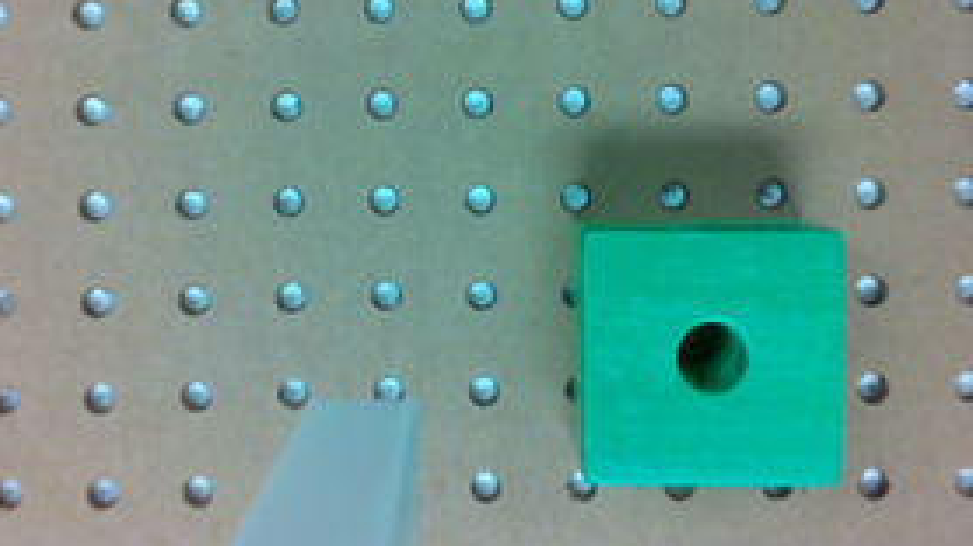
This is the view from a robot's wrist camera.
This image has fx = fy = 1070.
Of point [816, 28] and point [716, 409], point [816, 28] is lower.
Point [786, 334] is 0.032 m above the table.
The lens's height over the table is 0.272 m.
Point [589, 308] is 0.031 m above the table.
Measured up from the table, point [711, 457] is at 0.031 m.
